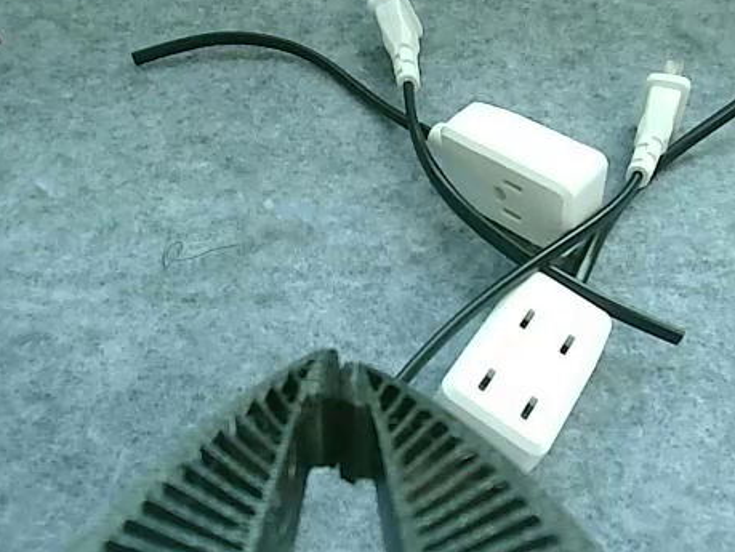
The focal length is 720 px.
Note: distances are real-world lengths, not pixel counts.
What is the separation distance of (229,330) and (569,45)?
0.168 m

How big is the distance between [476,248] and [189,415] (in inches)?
3.75

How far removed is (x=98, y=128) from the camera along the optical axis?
0.798ft

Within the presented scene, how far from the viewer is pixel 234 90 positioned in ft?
0.836

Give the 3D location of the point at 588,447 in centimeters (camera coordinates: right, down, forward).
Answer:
(5.7, 4.4, 18.7)

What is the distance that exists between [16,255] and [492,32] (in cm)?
18.3

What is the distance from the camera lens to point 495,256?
8.58 inches

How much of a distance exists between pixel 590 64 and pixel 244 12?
13.4cm

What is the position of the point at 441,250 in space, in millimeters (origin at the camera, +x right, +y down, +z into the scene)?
(22, -8, 219)

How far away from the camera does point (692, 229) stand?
0.224 meters

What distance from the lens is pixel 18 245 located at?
0.217 m

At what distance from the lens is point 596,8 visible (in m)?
0.282

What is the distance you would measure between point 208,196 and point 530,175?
0.100 meters

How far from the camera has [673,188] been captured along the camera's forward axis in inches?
9.16

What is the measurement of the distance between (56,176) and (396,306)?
116 mm

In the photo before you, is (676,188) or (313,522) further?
(676,188)

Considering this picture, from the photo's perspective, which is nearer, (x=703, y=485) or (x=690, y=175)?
(x=703, y=485)

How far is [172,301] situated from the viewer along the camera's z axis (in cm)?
20.7

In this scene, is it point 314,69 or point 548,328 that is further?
point 314,69

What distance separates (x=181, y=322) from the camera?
0.669 feet

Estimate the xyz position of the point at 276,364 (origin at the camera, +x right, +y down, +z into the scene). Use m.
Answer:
(-0.025, 0.024, 0.198)
